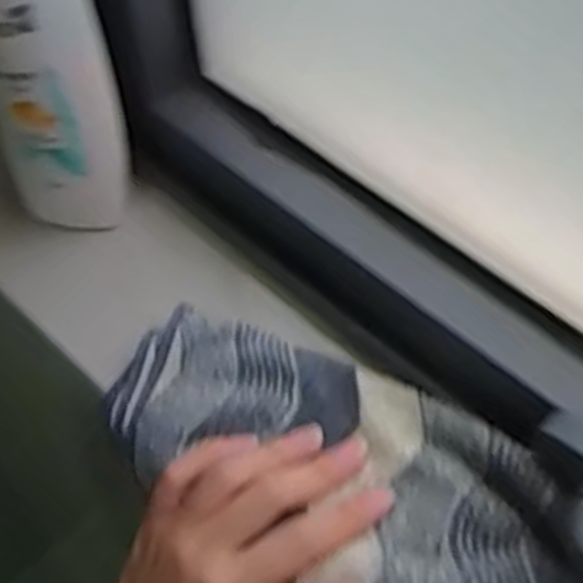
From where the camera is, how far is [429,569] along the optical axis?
39.9 cm

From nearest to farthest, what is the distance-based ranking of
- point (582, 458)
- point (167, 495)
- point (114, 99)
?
point (582, 458), point (167, 495), point (114, 99)

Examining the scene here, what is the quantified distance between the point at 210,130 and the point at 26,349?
3.155ft

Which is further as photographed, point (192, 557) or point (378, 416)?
point (378, 416)

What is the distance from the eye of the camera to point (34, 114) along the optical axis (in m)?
0.455

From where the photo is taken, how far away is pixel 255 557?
402mm

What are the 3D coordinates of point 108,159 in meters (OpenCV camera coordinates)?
(-0.101, -0.073, 0.502)

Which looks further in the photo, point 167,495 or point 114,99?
point 114,99

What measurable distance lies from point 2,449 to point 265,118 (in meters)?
1.053

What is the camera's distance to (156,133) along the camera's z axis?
0.507 metres

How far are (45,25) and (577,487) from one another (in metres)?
0.308

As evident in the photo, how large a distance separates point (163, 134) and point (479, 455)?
0.239 meters

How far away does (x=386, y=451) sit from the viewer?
17.14 inches

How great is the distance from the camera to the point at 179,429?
0.446 meters

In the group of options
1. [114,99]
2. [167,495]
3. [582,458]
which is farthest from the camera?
[114,99]

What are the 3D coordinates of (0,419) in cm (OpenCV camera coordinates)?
(-44.7, 19.7, 138.5)

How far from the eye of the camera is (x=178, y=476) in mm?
429

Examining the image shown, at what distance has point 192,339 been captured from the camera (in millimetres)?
465

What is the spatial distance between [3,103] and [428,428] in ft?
0.855

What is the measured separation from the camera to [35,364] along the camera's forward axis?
1386 millimetres

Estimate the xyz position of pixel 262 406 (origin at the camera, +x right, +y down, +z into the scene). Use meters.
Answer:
(-0.014, 0.056, 0.447)

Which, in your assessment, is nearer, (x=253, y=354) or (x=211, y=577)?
(x=211, y=577)

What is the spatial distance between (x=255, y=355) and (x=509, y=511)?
13.9 centimetres
